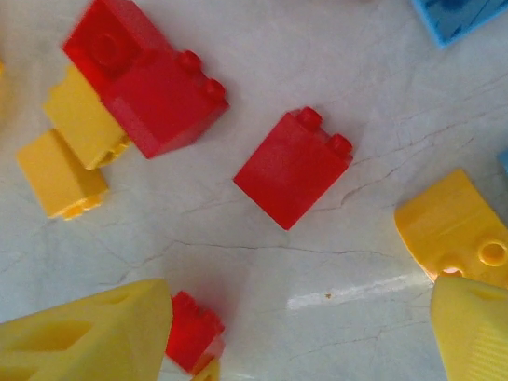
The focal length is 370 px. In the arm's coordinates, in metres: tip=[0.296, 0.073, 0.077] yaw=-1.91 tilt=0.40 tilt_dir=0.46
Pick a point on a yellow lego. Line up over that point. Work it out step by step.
Yellow lego: pixel (450, 229)
Going straight down, the gripper lands at: (344, 212)
Error right in the image ≈ 0.040 m
Error up in the image ≈ 0.003 m
Image right, in the arm's axes = (cos(yaw), sin(yaw)) = (cos(-1.91), sin(-1.91)) = (-0.333, -0.943)
Image up, in the arm's axes = (-sin(yaw), cos(yaw)) = (0.943, -0.333)
Move = error right × image right + error up × image up = 0.040 × (-0.333, -0.943) + 0.003 × (0.943, -0.333) = (-0.010, -0.039) m
New position = tip + move = (0.296, 0.073) + (-0.010, -0.039) = (0.286, 0.034) m
Distance to move = √((-0.010)² + (-0.039)²) = 0.040 m
Lined up already (within 0.02 m)? 0.040 ≥ 0.02, so no
